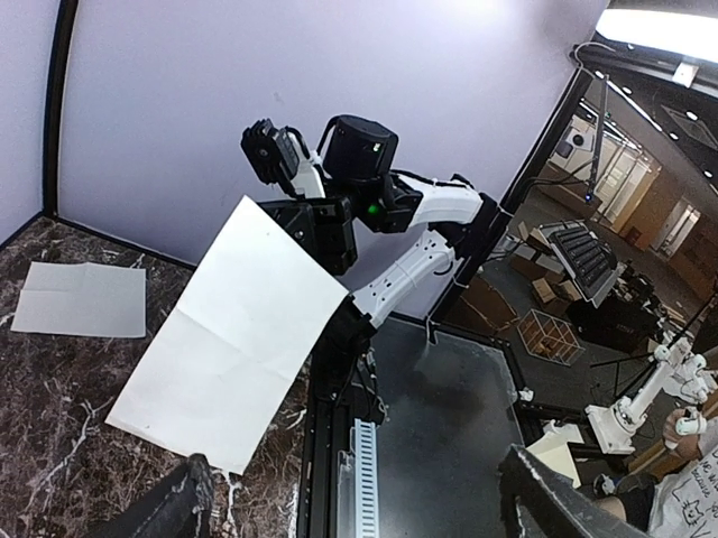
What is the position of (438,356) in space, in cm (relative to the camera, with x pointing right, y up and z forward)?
(20.9, -20.4, 87.8)

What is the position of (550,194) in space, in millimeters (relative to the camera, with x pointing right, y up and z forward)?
(2286, 867, 3930)

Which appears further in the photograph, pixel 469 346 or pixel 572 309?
pixel 572 309

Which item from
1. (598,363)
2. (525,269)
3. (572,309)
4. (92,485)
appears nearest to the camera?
(92,485)

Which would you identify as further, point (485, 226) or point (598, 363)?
point (598, 363)

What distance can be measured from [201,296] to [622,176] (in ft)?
15.607

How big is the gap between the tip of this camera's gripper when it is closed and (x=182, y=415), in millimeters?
194

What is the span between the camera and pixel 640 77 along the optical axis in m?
0.423

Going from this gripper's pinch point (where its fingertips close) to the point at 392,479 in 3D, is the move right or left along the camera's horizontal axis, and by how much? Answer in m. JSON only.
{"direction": "right", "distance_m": 0.068}

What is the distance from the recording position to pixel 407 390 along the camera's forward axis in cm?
75.4

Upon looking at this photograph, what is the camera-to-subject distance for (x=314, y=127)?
69.5cm

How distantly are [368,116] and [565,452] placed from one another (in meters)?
0.840

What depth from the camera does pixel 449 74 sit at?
631 mm

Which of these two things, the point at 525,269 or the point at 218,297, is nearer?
the point at 218,297

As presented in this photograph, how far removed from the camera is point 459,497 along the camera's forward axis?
584mm

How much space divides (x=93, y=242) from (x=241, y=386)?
673 mm

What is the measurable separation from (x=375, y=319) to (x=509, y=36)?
1.898ft

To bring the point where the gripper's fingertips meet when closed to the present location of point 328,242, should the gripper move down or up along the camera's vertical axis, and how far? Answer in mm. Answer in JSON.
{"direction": "up", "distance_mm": 79}

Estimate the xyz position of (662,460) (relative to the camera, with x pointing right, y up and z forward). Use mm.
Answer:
(1421, -861, 1194)

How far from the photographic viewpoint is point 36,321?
513 mm

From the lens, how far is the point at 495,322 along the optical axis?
2.018 m

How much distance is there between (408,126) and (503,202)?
26.4 cm

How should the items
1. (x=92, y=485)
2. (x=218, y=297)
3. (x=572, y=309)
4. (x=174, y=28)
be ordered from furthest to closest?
(x=572, y=309) → (x=174, y=28) → (x=92, y=485) → (x=218, y=297)

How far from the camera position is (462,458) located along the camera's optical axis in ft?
2.154

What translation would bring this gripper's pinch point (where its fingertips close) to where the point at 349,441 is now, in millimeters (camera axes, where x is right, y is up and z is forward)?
(-3, -233, 515)

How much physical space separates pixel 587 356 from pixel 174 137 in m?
3.402

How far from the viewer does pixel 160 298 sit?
689 millimetres
